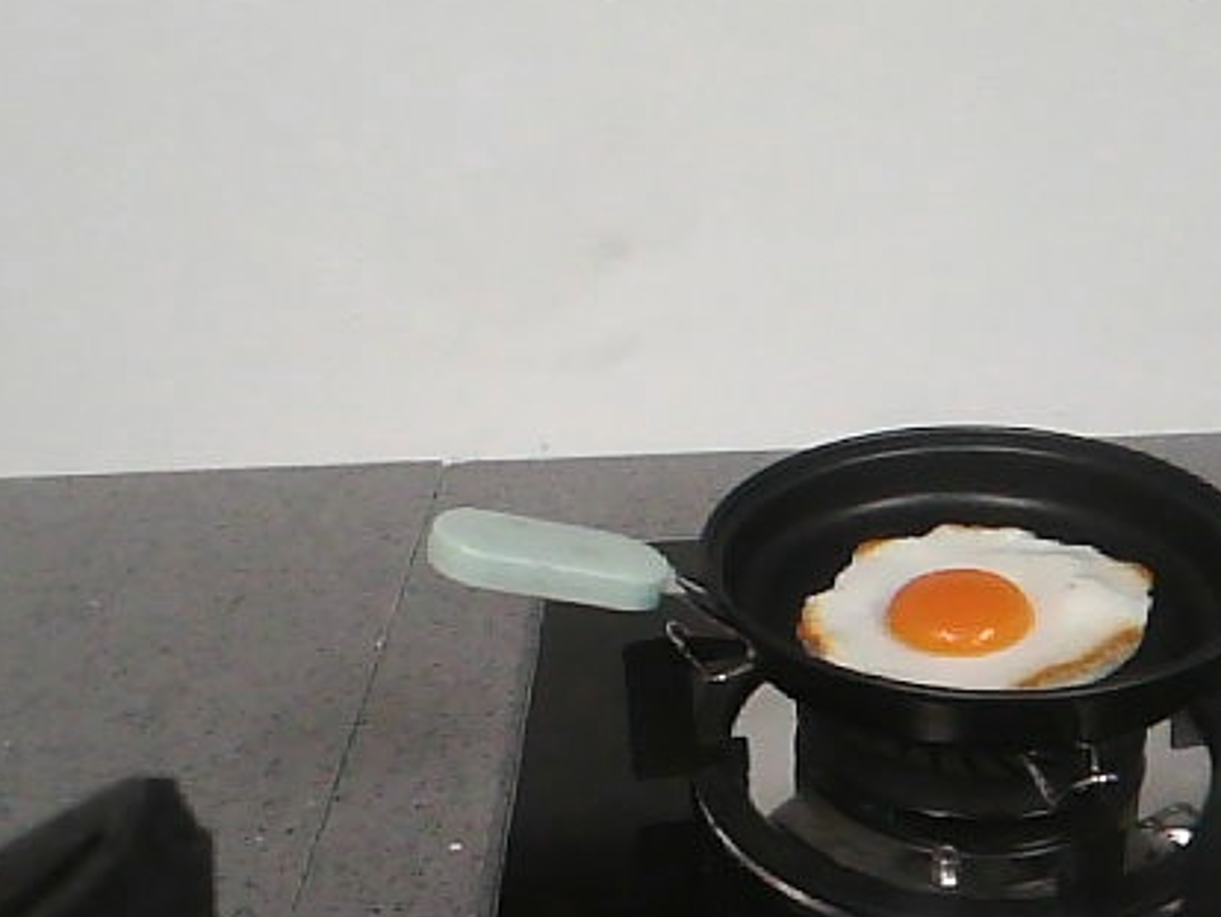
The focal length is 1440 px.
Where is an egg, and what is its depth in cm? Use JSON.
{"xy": [954, 608], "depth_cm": 41.7}
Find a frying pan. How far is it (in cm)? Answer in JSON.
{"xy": [783, 535], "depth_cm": 47.8}
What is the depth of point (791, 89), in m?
0.632
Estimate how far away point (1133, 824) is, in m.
0.433
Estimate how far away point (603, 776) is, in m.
0.479
